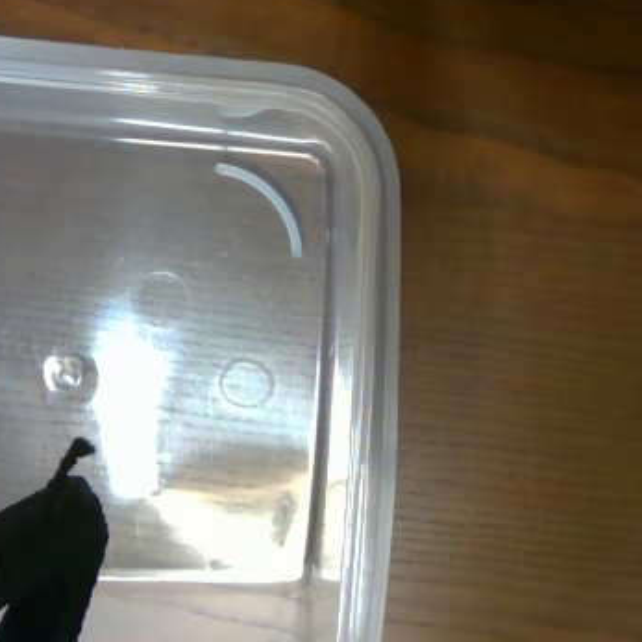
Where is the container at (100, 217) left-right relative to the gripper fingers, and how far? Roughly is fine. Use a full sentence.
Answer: Laterally, the container lies away from the gripper tips by 9 cm to the left.
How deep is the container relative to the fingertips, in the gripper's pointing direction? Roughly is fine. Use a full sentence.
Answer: The forward offset of the container from the gripper's fingertips along the gripper's pointing direction is 11 cm.
